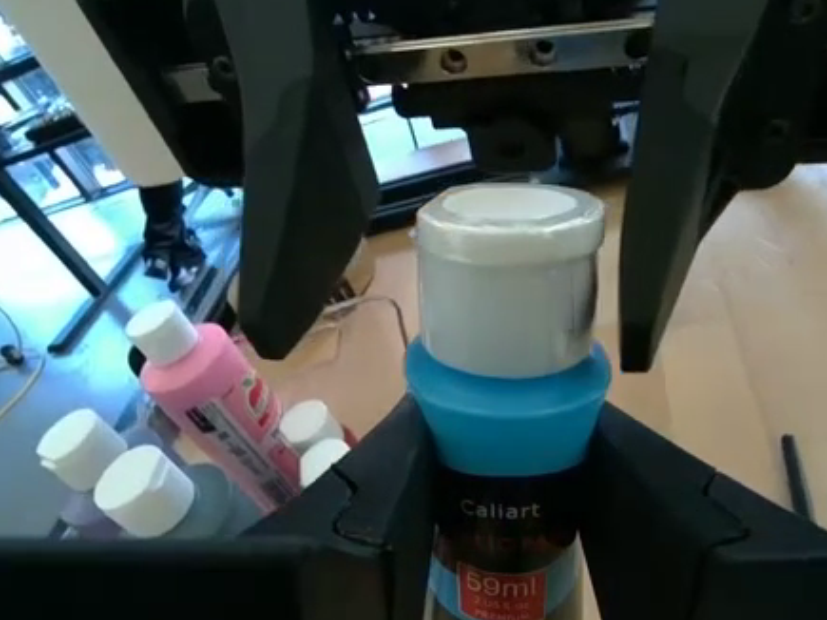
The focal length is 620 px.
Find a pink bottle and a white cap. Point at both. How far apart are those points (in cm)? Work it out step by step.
Pink bottle: at (206, 388), depth ≈ 31.0 cm
White cap: at (143, 489), depth ≈ 21.5 cm
Difference in the image plane ≈ 2.8 cm
Depth difference = 31.0 − 21.5 = 9.5 cm
Straight-line distance = √(difference in the image plane² + depth difference²) = √(2.8² + 9.5²) = 9.9 cm
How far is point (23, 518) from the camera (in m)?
1.800
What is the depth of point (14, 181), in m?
2.347
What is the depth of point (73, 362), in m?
2.404
